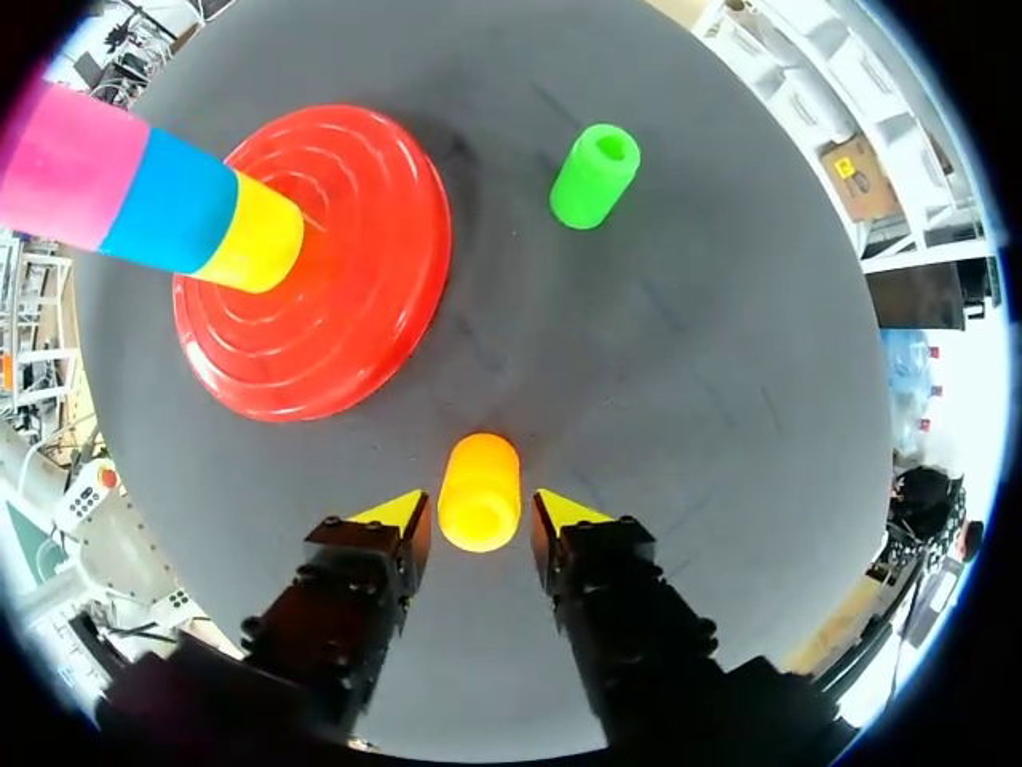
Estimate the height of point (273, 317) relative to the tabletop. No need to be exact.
Approx. 23 mm.

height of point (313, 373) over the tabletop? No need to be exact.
Approx. 21 mm.

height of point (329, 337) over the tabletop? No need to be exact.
Approx. 21 mm.

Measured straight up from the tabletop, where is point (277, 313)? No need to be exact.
Approx. 23 mm.

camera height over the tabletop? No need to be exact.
Approx. 148 mm.

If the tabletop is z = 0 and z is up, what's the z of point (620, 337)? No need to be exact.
Approx. 0 mm.

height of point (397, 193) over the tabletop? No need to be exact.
Approx. 20 mm.

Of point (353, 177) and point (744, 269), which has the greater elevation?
Point (353, 177).

